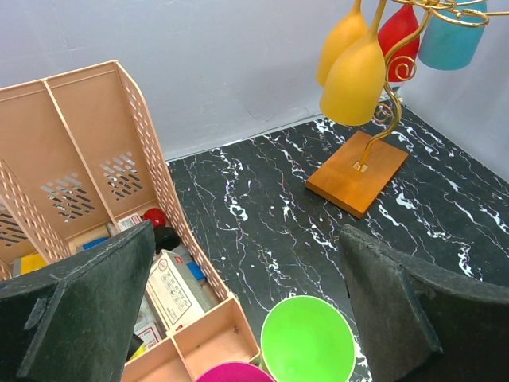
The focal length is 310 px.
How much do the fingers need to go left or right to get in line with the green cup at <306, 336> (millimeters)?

Right by 62 mm

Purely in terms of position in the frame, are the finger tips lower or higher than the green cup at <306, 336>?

Higher

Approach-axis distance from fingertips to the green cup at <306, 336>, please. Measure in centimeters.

1.2 cm

